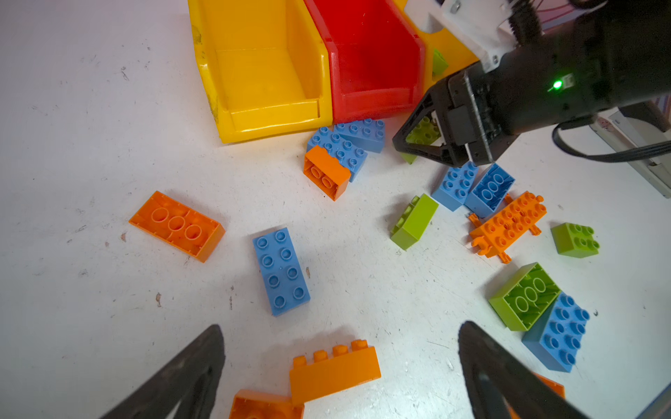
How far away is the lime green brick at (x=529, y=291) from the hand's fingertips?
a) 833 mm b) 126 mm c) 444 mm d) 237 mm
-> d
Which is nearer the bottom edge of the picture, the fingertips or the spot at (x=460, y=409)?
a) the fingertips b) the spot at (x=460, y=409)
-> b
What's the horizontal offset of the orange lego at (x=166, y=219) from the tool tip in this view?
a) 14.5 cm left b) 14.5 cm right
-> a
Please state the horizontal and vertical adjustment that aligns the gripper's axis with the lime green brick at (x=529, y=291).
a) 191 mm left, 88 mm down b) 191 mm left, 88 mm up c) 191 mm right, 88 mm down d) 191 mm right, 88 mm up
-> c
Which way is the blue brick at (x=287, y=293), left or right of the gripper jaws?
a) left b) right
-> a
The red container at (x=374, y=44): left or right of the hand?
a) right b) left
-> a
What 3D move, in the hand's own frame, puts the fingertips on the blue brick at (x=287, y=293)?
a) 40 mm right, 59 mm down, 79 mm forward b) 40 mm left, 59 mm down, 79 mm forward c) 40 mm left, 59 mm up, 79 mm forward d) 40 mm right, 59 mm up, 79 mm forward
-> b
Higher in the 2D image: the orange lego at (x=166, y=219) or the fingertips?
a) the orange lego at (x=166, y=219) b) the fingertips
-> a
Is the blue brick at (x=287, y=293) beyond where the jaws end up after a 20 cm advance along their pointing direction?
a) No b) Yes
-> a
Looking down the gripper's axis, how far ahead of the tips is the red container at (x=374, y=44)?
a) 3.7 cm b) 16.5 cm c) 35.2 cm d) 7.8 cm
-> c
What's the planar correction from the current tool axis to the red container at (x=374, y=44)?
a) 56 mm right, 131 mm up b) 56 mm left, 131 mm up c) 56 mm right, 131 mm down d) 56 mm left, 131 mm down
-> a
